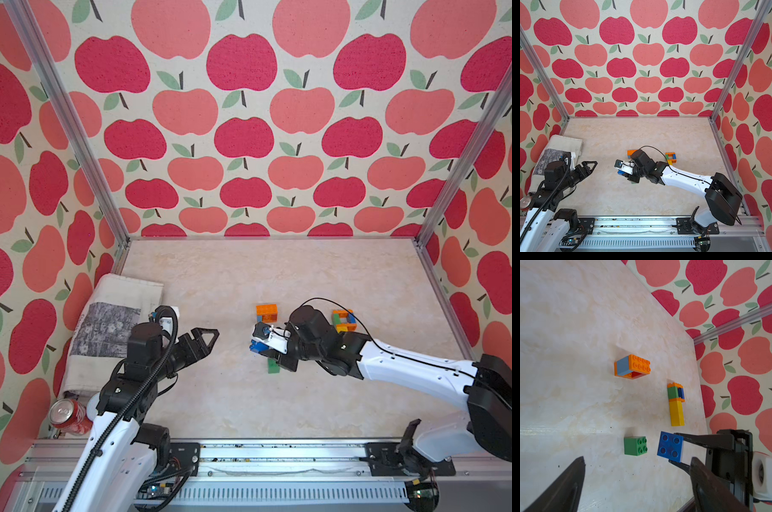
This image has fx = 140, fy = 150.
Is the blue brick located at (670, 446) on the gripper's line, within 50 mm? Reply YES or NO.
NO
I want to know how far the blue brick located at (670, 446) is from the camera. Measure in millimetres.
190
